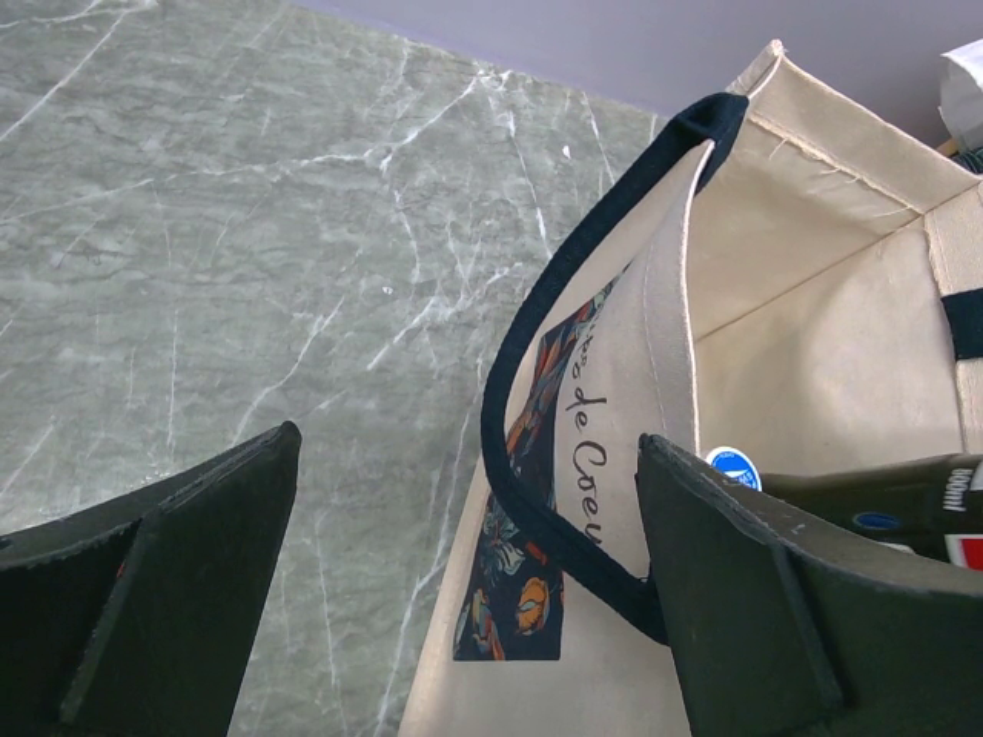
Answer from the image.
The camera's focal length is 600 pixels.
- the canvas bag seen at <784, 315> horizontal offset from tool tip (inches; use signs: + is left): -7.8
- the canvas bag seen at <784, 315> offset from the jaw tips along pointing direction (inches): 7.9
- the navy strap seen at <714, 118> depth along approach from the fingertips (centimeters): 15.3
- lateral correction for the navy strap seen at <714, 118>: right
